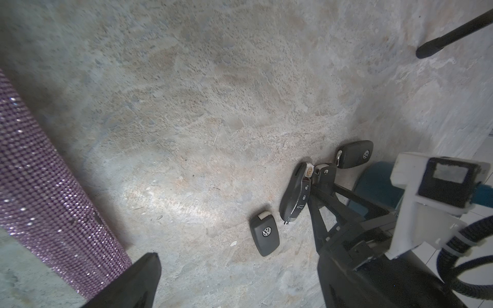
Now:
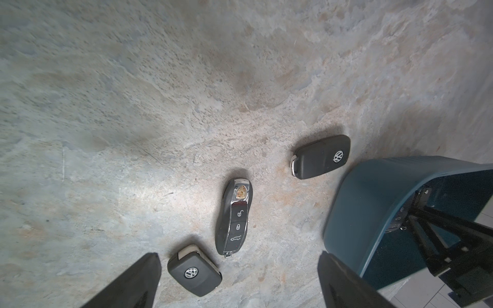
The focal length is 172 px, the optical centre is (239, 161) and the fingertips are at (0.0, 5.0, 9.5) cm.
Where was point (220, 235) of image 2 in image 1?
[290, 203]
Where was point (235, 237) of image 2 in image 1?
[300, 206]
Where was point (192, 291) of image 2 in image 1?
[260, 250]
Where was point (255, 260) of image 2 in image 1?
[297, 234]
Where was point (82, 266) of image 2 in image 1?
[197, 217]
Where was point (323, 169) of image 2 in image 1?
[356, 163]
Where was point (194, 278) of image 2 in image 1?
[268, 236]
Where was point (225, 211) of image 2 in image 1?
[296, 185]
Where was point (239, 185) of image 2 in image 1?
[308, 166]
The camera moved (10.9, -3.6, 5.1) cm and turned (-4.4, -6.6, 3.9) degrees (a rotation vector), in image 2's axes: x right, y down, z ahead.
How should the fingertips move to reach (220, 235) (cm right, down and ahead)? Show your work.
In image 1: (290, 203)
Lens distortion: small
Without the rotation = (290, 203) rotated by (4.4, 6.6, -3.9) degrees = (314, 186)
Disparity in x = 314 - 220 = 94 px
Pixels from centre = 314 - 239 = 75 px
Depth = (focal length * move right - pixels from centre * move ahead) / disparity = (172 * 10.9 - 75 * 5.1) / 94 = (1874.8 - 382.5) / 94 = 1492.3 / 94 = 15.9 cm
Right of the camera ≈ -1.8 cm
Down from the camera ≈ 6.3 cm
From the fingertips = (right, down, depth) - fingertips = (-1.8, 6.3, 15.9) - (0.0, 5.0, 9.5) = (-1.8, 1.3, 6.4) cm
Would closing now pinch that exact spot? no
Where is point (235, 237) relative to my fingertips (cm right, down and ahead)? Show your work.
In image 1: (300, 206)
Lens distortion: small
Without the rotation = (300, 206) rotated by (4.4, 6.6, -3.9) degrees = (325, 189)
Disparity in x = 325 - 235 = 90 px
Pixels from centre = 325 - 239 = 86 px
Depth = (focal length * move right - pixels from centre * move ahead) / disparity = (172 * 10.9 - 86 * 5.1) / 90 = (1874.8 - 438.6) / 90 = 1436.2 / 90 = 16.0 cm
Right of the camera ≈ -0.4 cm
Down from the camera ≈ 6.6 cm
From the fingertips = (right, down, depth) - fingertips = (-0.4, 6.6, 16.0) - (0.0, 5.0, 9.5) = (-0.4, 1.6, 6.5) cm
Would closing now pinch that exact spot? no
